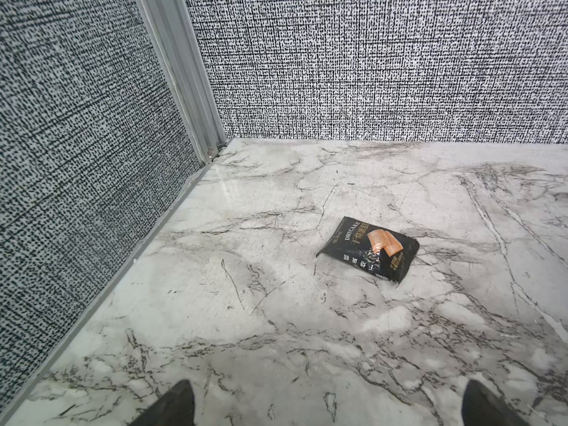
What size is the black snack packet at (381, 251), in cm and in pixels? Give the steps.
Physical size ≈ 7.0 cm
Endpoints: (333, 234), (410, 262)
Apparent size = √((410 - 333)² + (262 - 234)²) = 82 px
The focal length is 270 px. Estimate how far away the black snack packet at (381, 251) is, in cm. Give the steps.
Depth = focal length · physical size / apparent size = 270 · 7.0 / 82 = 23.0 cm
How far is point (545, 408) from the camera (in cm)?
16.2
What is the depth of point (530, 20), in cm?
32.5
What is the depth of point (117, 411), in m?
0.173
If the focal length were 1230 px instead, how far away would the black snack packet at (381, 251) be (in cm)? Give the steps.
Depth = focal length · physical size / apparent size = 1230 · 7.0 / 82 = 105.0 cm
